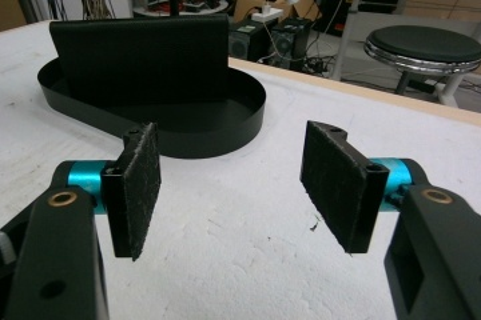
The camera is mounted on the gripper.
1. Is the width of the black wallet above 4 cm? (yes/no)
yes
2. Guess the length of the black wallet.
18.4 cm
